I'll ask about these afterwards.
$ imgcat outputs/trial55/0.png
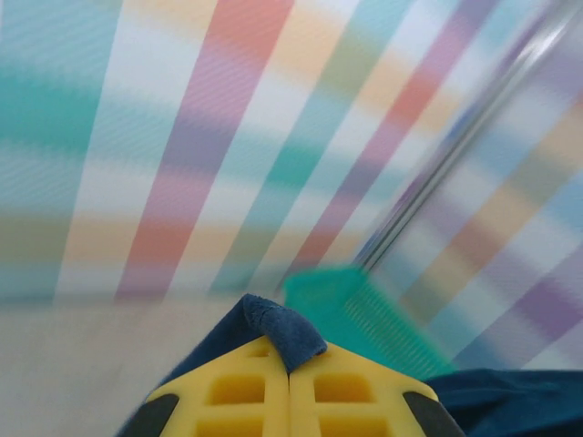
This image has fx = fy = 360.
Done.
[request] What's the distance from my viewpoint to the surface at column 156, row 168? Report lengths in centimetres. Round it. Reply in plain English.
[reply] 48 centimetres, roughly.
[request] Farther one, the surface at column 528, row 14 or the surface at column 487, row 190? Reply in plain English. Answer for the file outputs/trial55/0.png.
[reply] Looks like the surface at column 487, row 190.
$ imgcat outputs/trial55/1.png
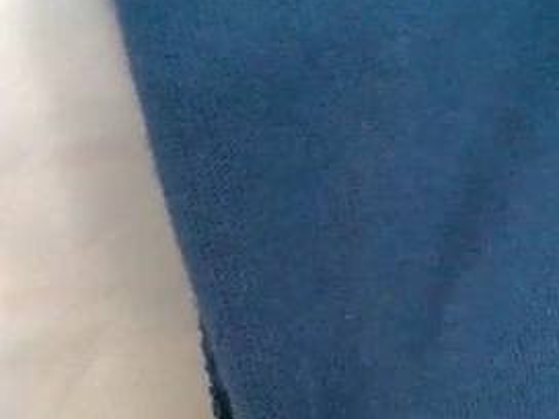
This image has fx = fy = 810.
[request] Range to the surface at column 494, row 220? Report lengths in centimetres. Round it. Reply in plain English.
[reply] 9 centimetres from the camera.
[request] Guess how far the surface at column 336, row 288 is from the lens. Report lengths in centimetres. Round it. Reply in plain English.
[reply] Looks like 9 centimetres.
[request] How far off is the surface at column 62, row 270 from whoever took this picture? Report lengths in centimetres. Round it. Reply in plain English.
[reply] Close to 9 centimetres.
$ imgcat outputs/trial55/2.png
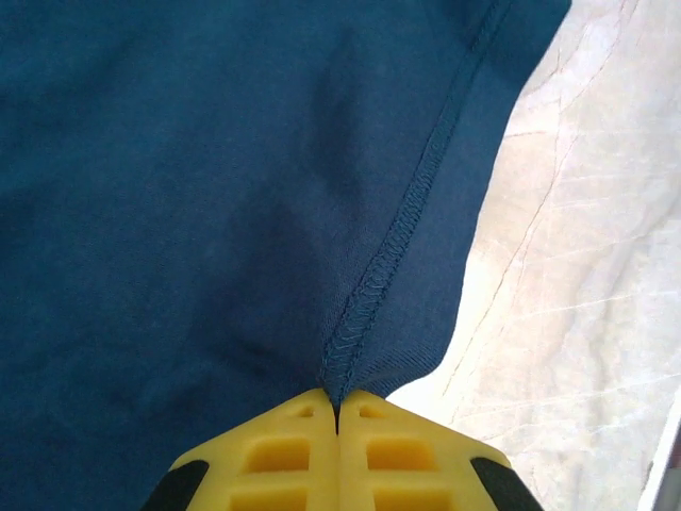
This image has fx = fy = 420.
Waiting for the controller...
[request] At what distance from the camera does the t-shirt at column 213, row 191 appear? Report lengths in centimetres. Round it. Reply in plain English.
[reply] 13 centimetres.
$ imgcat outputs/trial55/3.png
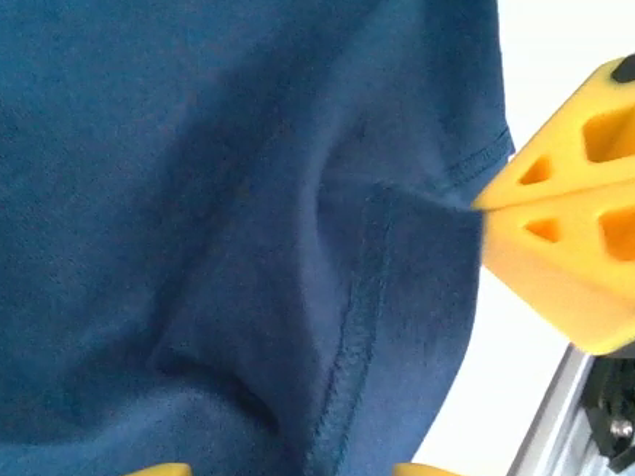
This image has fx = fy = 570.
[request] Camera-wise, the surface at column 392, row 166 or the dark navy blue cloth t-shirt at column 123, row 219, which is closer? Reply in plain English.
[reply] The dark navy blue cloth t-shirt at column 123, row 219, I think.
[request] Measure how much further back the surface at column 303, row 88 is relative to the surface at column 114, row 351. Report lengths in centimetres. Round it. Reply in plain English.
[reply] It's 4 centimetres deeper.
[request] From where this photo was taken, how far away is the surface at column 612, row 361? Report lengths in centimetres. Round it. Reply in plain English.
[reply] 34 centimetres or so.
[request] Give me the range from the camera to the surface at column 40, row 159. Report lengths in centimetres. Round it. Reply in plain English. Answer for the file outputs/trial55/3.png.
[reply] 12 centimetres.
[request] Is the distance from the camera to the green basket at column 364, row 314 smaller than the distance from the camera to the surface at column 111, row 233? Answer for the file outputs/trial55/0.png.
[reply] nope
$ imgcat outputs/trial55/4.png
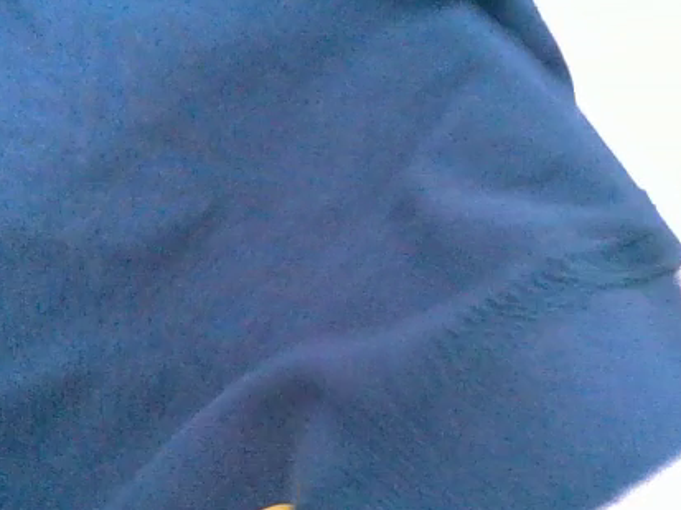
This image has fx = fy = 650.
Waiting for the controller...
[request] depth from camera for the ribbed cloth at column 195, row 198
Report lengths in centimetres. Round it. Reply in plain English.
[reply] About 16 centimetres from the camera.
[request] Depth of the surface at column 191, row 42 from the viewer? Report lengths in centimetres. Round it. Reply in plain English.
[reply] It's roughly 17 centimetres from the lens.
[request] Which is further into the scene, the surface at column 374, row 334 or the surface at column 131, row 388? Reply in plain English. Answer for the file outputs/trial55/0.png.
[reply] Probably the surface at column 374, row 334.
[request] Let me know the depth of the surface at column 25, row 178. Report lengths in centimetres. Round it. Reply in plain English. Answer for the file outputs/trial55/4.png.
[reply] Estimated at 15 centimetres.
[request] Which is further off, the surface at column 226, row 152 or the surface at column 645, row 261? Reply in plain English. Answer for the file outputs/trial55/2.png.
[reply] The farther one is the surface at column 645, row 261.
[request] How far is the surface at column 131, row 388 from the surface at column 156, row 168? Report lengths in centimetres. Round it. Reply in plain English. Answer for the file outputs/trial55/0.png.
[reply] Roughly 30 centimetres in a straight line.
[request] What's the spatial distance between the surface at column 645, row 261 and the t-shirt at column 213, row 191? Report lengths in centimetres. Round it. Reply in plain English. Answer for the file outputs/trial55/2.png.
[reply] Somewhere around 17 centimetres.
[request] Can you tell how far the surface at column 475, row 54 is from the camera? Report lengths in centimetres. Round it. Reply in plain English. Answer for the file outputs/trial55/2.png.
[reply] It's 16 centimetres away.
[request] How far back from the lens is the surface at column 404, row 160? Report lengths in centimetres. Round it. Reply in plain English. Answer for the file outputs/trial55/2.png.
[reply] That's 15 centimetres.
